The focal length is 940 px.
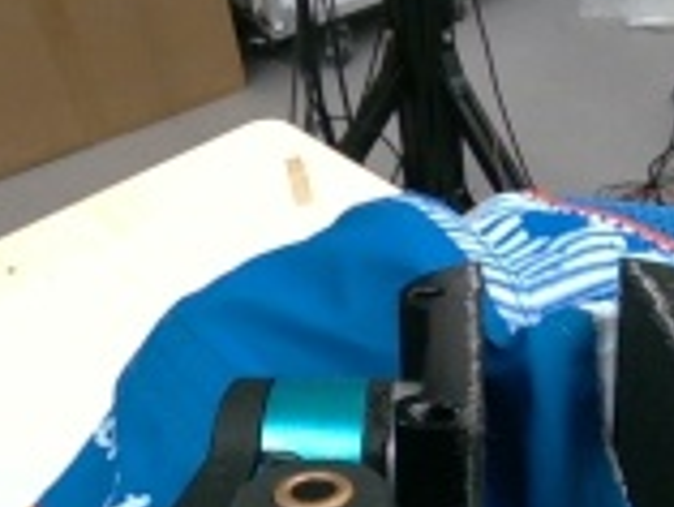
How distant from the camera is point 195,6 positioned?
6.708ft

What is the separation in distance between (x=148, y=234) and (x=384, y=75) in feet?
3.12

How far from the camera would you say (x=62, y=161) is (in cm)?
206.6

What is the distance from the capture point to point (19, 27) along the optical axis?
190.1 centimetres

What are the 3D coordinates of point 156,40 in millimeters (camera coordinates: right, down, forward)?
(-367, -441, 2041)

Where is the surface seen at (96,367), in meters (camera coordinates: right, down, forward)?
(-0.128, 0.062, 0.522)

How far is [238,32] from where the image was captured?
2.24 metres

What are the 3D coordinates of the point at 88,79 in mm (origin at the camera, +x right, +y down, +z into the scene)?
(-500, -352, 2010)

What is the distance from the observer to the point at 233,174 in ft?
2.28

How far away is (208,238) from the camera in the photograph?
23.88 inches

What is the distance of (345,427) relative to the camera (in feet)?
0.26

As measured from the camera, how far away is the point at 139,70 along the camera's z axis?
2055mm

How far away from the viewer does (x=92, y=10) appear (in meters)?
1.95
